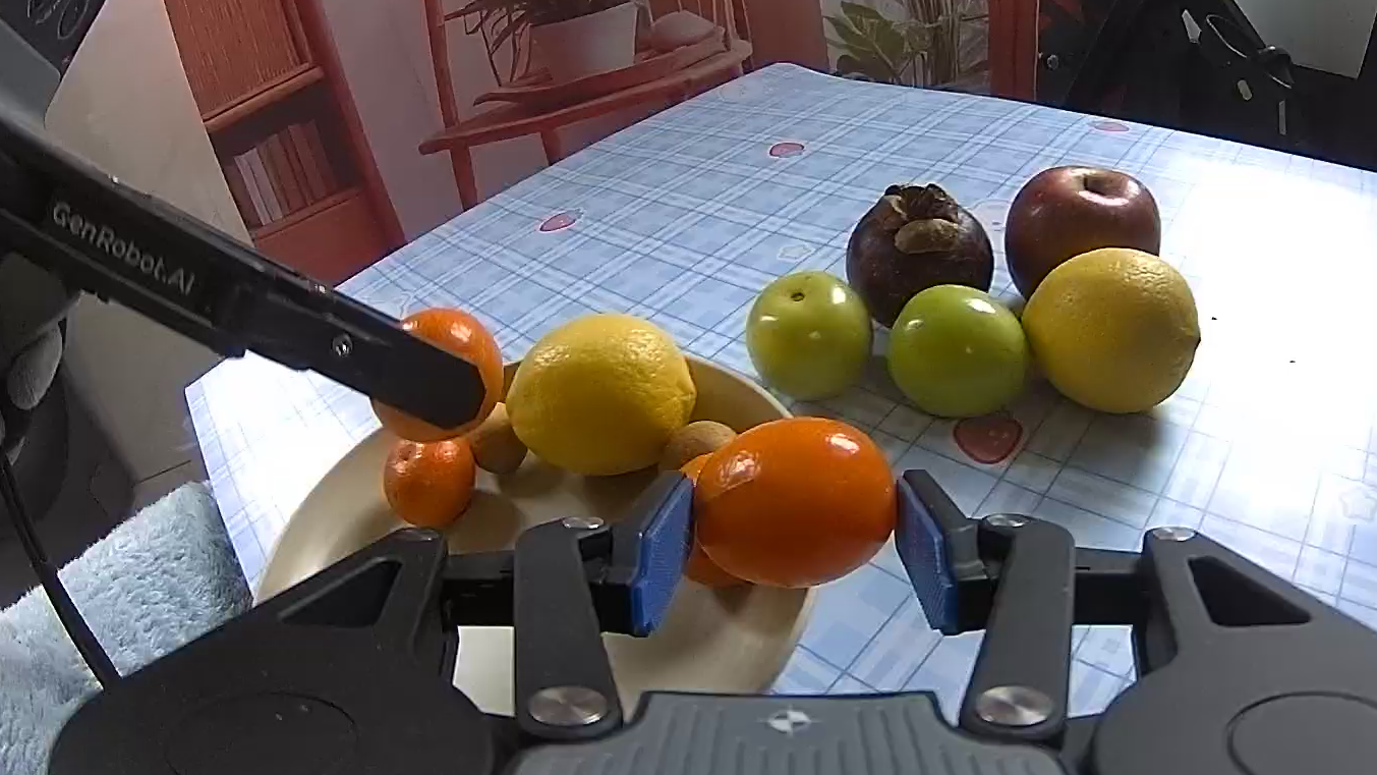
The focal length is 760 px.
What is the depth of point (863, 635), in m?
0.20
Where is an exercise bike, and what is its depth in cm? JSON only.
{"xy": [1142, 35], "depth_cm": 106.0}
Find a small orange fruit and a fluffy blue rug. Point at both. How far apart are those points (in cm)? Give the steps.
Small orange fruit: pixel (797, 499), depth ≈ 13.1 cm
Fluffy blue rug: pixel (159, 582), depth ≈ 24.6 cm
Gap across the image ≈ 30.8 cm
Depth gap = 24.6 - 13.1 = 11.5 cm
Distance = √(gap across the image² + depth gap²) = √(30.8² + 11.5²) = 32.9 cm
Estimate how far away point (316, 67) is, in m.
0.78
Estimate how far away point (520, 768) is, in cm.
4.8
